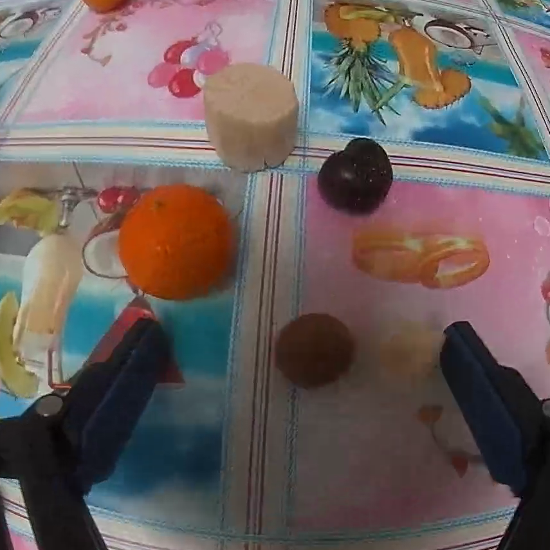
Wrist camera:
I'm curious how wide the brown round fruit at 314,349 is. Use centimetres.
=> Approximately 2.6 centimetres.
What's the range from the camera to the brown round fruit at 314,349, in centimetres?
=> Approximately 11.9 centimetres.
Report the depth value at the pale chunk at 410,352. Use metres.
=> Approximately 0.121 metres.
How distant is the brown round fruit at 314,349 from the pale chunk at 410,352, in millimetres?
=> Approximately 31 millimetres.
